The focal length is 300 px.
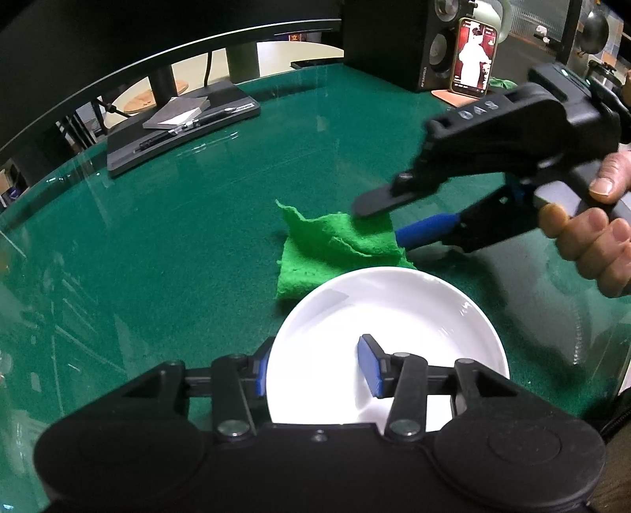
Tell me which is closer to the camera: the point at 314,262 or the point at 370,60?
the point at 314,262

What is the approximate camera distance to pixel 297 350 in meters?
0.135

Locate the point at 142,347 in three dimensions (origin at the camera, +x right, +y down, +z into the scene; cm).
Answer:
(-13.1, 5.7, 18.2)

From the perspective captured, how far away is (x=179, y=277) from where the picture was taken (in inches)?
8.51

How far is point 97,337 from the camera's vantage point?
0.183 metres

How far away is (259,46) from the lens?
84.9cm

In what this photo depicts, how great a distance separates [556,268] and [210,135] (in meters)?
0.442

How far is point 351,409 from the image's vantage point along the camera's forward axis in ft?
0.436

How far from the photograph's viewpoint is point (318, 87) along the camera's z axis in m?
0.437

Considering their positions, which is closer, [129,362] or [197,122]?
[129,362]

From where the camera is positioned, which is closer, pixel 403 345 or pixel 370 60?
pixel 403 345

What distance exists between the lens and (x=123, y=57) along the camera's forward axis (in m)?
0.223

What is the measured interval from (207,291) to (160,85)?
37.5 cm

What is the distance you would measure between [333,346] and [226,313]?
0.300 ft

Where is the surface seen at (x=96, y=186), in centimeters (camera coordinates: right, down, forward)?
(-30.2, -11.4, 29.7)

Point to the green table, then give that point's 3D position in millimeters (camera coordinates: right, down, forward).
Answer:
[157,236], at (-152, -32, 242)

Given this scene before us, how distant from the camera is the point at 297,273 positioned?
0.180m

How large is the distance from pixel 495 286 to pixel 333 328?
0.153 meters
